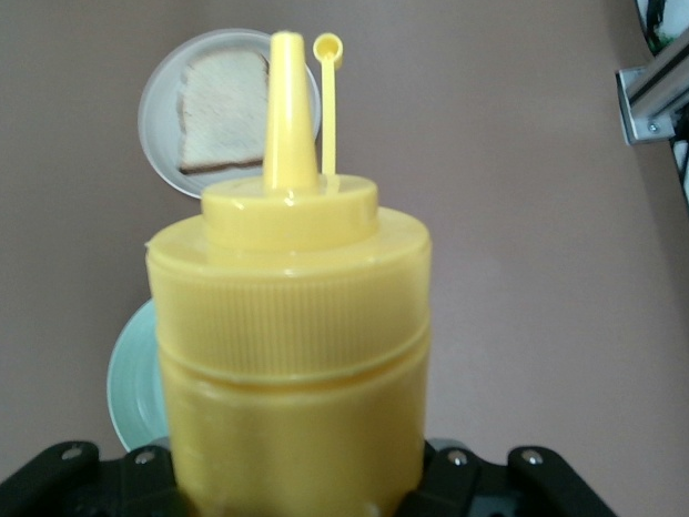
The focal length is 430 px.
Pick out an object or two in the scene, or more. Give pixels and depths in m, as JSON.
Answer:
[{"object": "yellow squeeze bottle", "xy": [289, 322], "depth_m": 0.072}]

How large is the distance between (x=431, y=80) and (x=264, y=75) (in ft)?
0.607

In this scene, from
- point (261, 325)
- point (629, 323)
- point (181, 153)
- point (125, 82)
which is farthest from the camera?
point (125, 82)

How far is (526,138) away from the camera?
458 millimetres

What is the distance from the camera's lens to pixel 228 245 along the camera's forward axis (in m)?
0.079

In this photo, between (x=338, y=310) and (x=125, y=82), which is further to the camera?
(x=125, y=82)

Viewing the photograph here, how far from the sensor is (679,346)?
41.1 centimetres

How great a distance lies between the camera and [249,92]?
1.538 feet

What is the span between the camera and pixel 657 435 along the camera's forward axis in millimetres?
400

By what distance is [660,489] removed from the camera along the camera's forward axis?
1.288 feet

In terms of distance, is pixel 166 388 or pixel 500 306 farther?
pixel 500 306

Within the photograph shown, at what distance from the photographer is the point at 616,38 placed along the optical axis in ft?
1.532

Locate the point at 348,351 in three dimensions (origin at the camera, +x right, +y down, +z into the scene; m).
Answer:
(0.001, 0.017, 0.077)

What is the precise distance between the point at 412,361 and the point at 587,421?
0.648 feet

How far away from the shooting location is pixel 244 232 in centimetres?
7.8

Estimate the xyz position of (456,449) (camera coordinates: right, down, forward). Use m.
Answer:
(0.029, 0.050, 0.112)

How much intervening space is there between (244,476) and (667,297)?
18.85 inches

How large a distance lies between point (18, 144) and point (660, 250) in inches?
28.37
